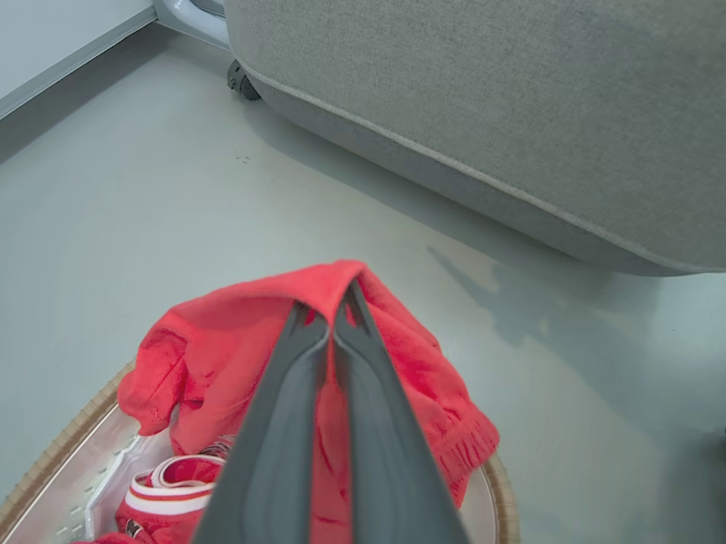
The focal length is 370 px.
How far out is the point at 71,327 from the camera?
0.335 meters

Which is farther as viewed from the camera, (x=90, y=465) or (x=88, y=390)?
(x=88, y=390)

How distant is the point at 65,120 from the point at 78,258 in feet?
0.775

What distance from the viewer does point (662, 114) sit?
0.257m

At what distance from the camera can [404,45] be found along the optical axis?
29.1 centimetres

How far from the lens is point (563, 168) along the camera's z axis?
1.033 feet

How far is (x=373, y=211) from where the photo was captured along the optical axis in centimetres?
46.2

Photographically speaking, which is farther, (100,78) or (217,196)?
(100,78)

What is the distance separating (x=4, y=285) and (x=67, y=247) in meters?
0.073

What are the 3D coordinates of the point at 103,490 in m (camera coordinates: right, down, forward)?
(-0.148, 0.127, 0.194)

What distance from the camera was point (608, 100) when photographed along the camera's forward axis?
0.263 metres

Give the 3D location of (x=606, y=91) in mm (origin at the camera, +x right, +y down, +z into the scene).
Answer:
(165, -124, 259)

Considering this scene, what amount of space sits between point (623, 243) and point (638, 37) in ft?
0.564

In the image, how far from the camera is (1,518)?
0.154 m

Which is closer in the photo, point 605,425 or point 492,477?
point 492,477

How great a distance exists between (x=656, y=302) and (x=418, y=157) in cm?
33.8

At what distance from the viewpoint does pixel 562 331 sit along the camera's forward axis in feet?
1.402
